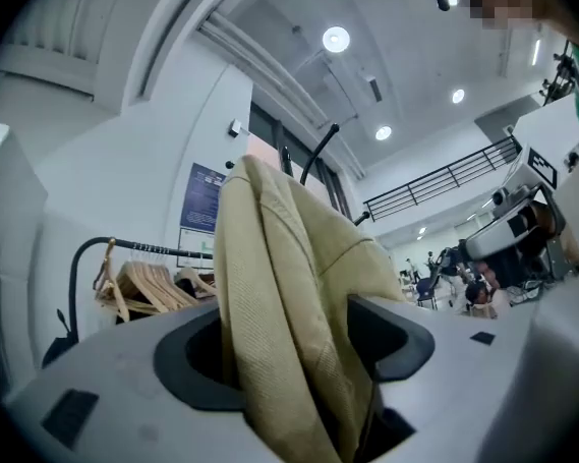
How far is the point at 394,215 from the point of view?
434.1 centimetres

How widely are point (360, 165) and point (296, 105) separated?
3.121 m

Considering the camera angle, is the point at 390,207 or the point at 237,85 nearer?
the point at 237,85

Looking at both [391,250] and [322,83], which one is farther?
[391,250]

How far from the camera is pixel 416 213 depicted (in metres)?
3.885

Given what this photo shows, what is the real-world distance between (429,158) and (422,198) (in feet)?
4.853

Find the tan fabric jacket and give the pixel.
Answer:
[276,258]

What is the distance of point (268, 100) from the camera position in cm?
235.1

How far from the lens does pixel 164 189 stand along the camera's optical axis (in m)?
0.699

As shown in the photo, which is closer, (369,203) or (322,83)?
(322,83)

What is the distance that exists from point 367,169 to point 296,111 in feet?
11.868

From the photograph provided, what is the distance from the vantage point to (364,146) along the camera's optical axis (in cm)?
437.7

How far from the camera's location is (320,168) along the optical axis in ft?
12.534

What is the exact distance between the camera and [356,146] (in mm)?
4395

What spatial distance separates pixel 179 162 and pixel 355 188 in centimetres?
501.1

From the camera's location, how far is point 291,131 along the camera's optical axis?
309.8 centimetres

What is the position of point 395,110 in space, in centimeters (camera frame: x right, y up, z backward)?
(310.5, 355.5, -315.9)

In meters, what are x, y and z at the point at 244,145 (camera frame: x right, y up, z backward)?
(-0.435, 0.821, -1.311)
